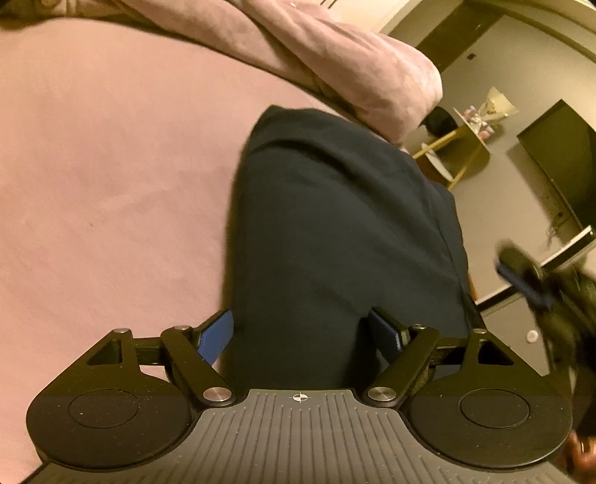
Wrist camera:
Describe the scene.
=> A dark navy piece of fabric lies on a bed with a pink sheet, in front of a black and grey gripper. A bunched pink blanket is behind it. In the background are a small table with what looks like a bouquet and a dark screen on the wall.
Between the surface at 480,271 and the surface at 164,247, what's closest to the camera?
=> the surface at 164,247
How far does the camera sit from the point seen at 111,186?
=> about 20.8 cm
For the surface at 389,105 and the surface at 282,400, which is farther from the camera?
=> the surface at 389,105
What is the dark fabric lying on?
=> A pink bed sheet
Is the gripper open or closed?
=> The gripper's jaws are open.
